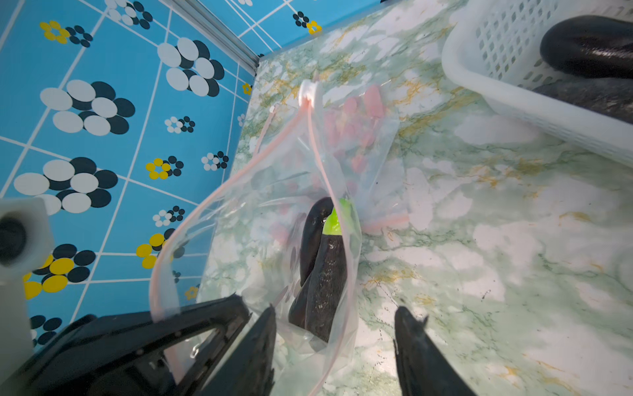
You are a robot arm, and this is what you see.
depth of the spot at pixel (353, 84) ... 0.413m
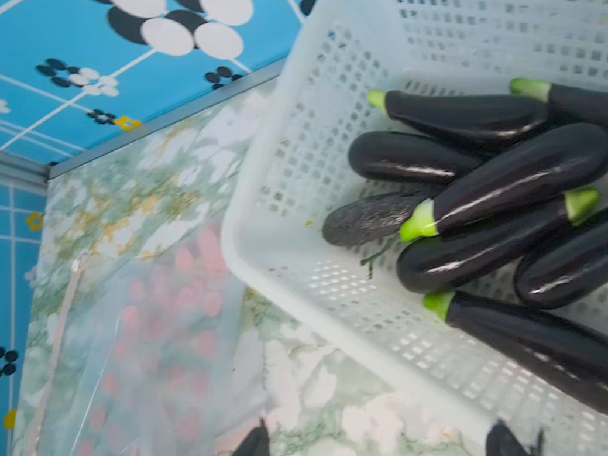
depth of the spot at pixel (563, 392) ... 0.232m
